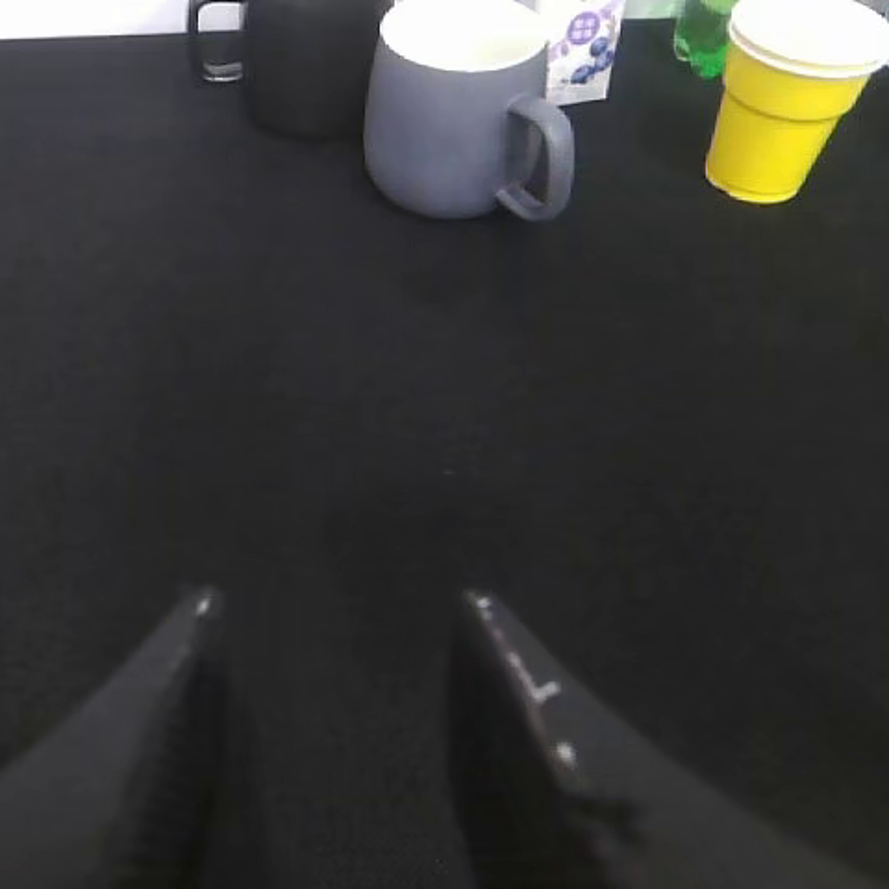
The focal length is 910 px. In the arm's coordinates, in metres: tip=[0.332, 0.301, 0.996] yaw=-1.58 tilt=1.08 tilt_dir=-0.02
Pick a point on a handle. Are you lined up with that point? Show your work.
Handle: pixel (534, 110)
Where the gripper would land if lowered vertically: below the picture
Offset right in the picture ≈ 0.097 m
Offset up in the picture ≈ 0.316 m
Picture right, in the arm's axes = (cos(yaw), sin(yaw)) = (cos(-1.58), sin(-1.58)) = (-0.009, -1.000)
Picture up, in the arm's axes = (-sin(yaw), cos(yaw)) = (1.000, -0.009)
Move = offset right * picture right + offset up * picture up = 0.097 * (-0.009, -1.000) + 0.316 * (1.000, -0.009) = (0.315, -0.100) m
New position = tip + move = (0.332, 0.301) + (0.315, -0.100) = (0.647, 0.201) m
Length of the move = sqrt(0.315^2 + (-0.100)^2) = 0.330 m
Lined up (within 0.02 m)? 0.330 >= 0.02, so no
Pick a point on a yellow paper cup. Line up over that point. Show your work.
Yellow paper cup: pixel (802, 56)
Where the gripper would land if lowered vertically: below the picture
Offset right in the picture ≈ 0.219 m
Offset up in the picture ≈ 0.340 m
Picture right, in the arm's axes = (cos(yaw), sin(yaw)) = (cos(-1.58), sin(-1.58)) = (-0.009, -1.000)
Picture up, in the arm's axes = (-sin(yaw), cos(yaw)) = (1.000, -0.009)
Move = offset right * picture right + offset up * picture up = 0.219 * (-0.009, -1.000) + 0.340 * (1.000, -0.009) = (0.338, -0.222) m
New position = tip + move = (0.332, 0.301) + (0.338, -0.222) = (0.670, 0.079) m
Length of the move = sqrt(0.338^2 + (-0.222)^2) = 0.404 m
Lined up already (within 0.02 m)? 0.404 >= 0.02, so no
